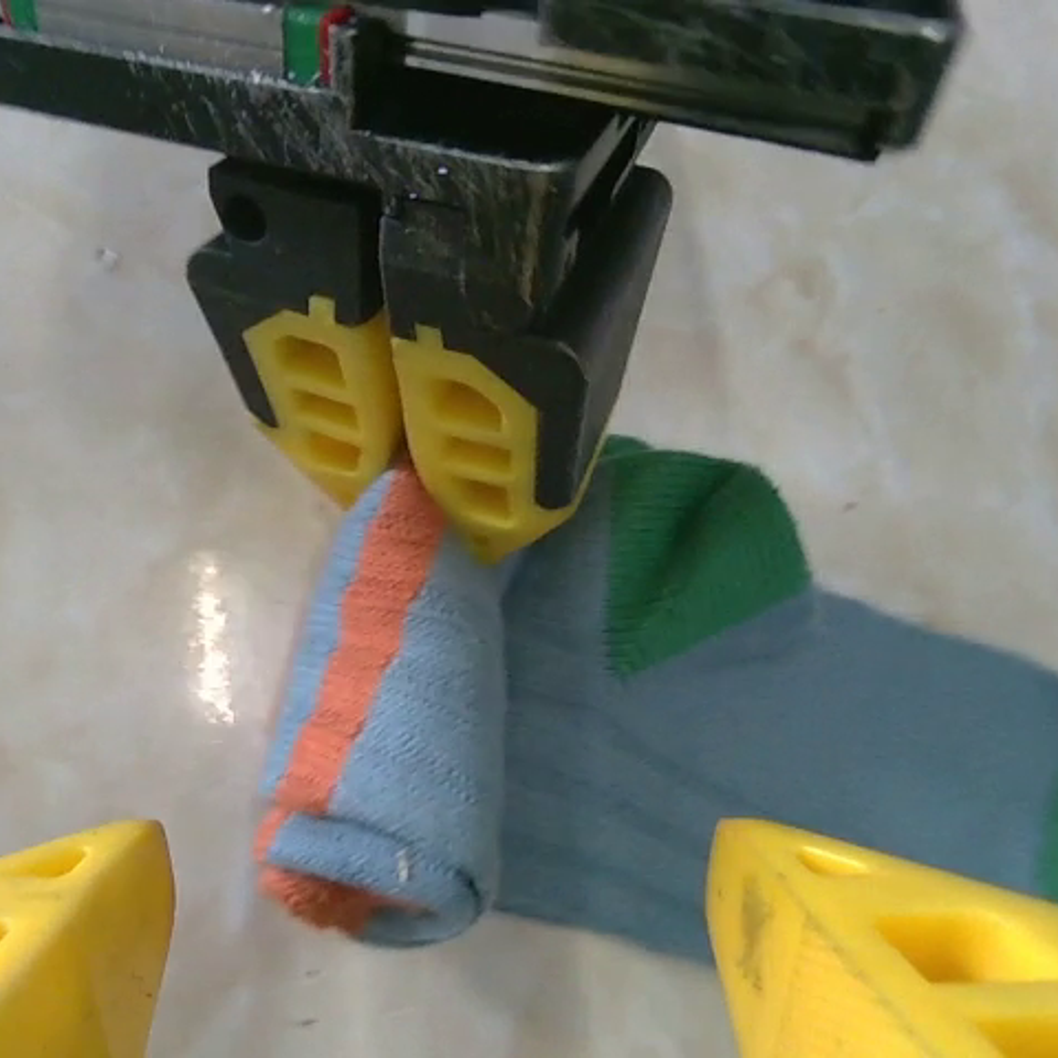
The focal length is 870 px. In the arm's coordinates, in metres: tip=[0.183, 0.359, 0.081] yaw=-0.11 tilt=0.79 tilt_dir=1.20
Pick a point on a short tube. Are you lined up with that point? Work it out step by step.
Short tube: pixel (391, 728)
Where the gripper would land if lowered vertically: (387, 855)
Error right in the image ≈ 0.001 m
Error up in the image ≈ 0.018 m
Image right, in the arm's axes = (cos(yaw), sin(yaw)) = (cos(-0.11), sin(-0.11)) = (0.994, -0.110)
Image up, in the arm's axes = (-sin(yaw), cos(yaw)) = (0.110, 0.994)
Move = error right × image right + error up × image up = 0.001 × (0.994, -0.110) + 0.018 × (0.110, 0.994) = (0.003, 0.018) m
New position = tip + move = (0.183, 0.359) + (0.003, 0.018) = (0.186, 0.377) m
Length of the move = √(0.003² + 0.018²) = 0.018 m
Lined up (within 0.02 m)? 0.018 < 0.02, so yes
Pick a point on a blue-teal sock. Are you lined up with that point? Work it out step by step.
Blue-teal sock: pixel (765, 706)
Where the gripper would land if lowered vertically: (387, 855)
Error right in the image ≈ 0.089 m
Error up in the image ≈ 0.027 m
Image right, in the arm's axes = (cos(yaw), sin(yaw)) = (cos(-0.11), sin(-0.11)) = (0.994, -0.110)
Image up, in the arm's axes = (-sin(yaw), cos(yaw)) = (0.110, 0.994)
Move = error right × image right + error up × image up = 0.089 × (0.994, -0.110) + 0.027 × (0.110, 0.994) = (0.091, 0.017) m
New position = tip + move = (0.183, 0.359) + (0.091, 0.017) = (0.274, 0.376) m
Length of the move = √(0.091² + 0.017²) = 0.093 m
Lined up (within 0.02 m)? 0.093 ≥ 0.02, so no
